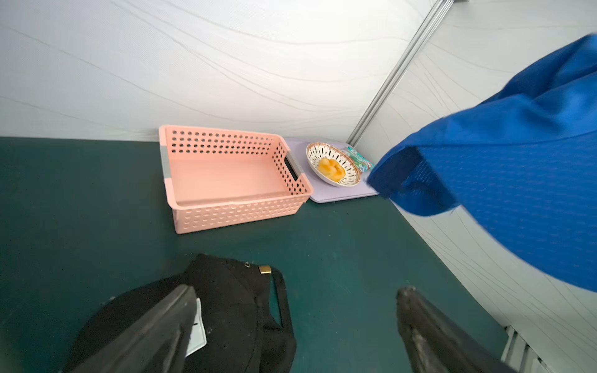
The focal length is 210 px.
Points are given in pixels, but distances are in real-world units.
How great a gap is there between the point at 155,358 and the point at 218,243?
33.3 cm

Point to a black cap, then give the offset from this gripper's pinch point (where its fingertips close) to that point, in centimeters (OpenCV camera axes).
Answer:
(232,306), offset (-7.8, 9.8, 16.7)

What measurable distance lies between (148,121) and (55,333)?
37.0 cm

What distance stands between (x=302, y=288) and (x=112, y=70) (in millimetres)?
508

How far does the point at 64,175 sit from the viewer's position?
0.36 metres

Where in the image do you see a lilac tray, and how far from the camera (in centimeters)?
(343, 194), 64.1 centimeters

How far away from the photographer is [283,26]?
0.47 m

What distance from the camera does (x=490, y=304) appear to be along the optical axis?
0.59 meters

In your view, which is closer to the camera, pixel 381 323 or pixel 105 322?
pixel 105 322

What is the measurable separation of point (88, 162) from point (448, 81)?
93.0 centimetres

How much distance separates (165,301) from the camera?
0.08 m

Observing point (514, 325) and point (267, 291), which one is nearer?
point (267, 291)

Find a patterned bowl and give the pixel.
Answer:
(332, 164)

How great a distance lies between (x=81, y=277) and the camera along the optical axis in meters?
0.28

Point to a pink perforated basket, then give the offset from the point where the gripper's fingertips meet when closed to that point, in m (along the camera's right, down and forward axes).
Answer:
(226, 174), offset (-0.164, -0.063, 0.407)

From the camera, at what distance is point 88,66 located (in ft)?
1.15

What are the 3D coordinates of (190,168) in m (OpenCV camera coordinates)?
(-0.237, -0.026, 0.473)

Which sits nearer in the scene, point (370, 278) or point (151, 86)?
point (151, 86)

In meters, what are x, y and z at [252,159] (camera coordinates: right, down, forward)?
(-0.116, -0.055, 0.577)

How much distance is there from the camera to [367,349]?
14.59 inches

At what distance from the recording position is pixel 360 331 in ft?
1.27
